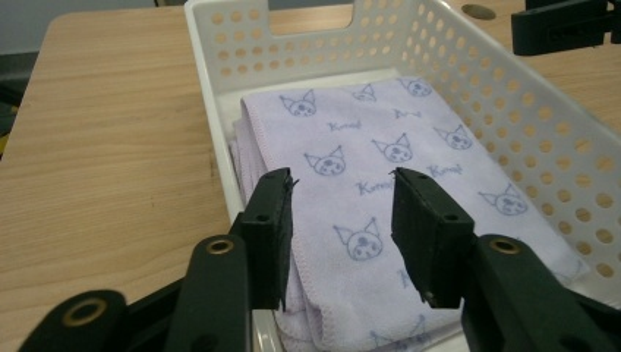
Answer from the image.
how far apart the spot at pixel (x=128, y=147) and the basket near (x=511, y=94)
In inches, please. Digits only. 11.5
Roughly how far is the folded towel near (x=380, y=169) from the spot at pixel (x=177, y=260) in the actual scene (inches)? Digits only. 5.7
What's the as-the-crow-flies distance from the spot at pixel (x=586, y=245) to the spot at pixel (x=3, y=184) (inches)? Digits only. 15.5
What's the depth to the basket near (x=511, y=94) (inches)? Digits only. 8.8
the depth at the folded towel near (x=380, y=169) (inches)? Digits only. 8.7
